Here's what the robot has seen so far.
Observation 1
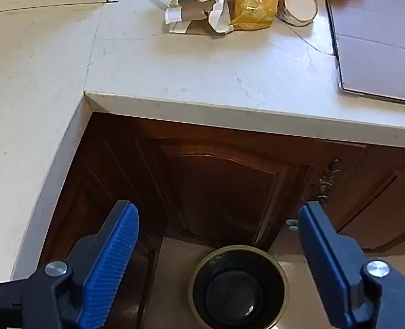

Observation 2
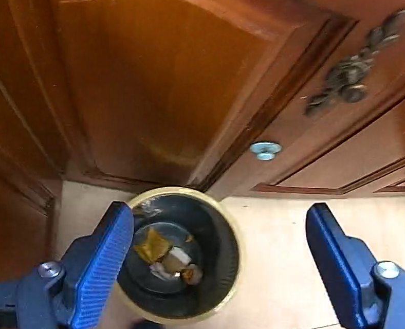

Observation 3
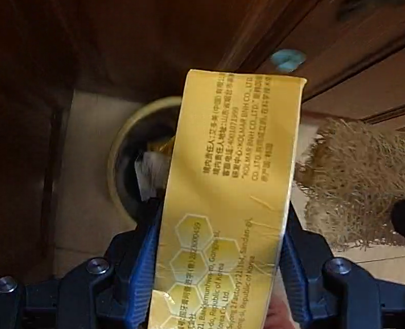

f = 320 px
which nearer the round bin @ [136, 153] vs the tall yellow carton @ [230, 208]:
The tall yellow carton.
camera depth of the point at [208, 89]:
4 inches.
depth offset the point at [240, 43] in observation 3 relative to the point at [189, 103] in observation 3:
9 inches.
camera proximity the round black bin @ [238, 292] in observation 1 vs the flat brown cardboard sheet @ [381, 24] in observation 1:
The flat brown cardboard sheet.
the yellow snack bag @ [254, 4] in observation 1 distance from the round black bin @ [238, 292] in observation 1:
33 inches.
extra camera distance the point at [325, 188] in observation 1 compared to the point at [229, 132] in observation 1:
3 inches.
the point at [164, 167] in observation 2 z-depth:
22 inches.
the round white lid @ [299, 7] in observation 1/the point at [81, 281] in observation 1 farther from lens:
The round white lid @ [299, 7] in observation 1.
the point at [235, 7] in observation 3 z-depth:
10 inches.
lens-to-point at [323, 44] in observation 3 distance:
12 inches.
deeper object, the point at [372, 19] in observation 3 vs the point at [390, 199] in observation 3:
The point at [372, 19] in observation 3.
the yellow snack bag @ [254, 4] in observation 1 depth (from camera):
14 inches.
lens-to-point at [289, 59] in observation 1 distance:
14 inches.
